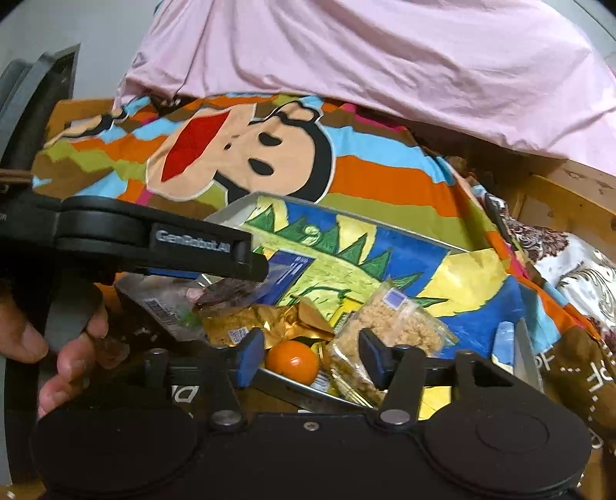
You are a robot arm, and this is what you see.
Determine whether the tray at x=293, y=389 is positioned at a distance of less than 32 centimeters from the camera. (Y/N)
Y.
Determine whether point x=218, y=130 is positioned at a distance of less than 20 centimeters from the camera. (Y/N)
N.
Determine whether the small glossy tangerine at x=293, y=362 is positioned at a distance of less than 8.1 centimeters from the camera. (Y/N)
N.
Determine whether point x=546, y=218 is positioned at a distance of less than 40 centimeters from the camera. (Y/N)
N.
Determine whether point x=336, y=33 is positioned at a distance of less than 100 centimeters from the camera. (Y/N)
Y.
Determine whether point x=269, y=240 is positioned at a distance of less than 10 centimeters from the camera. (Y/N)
N.
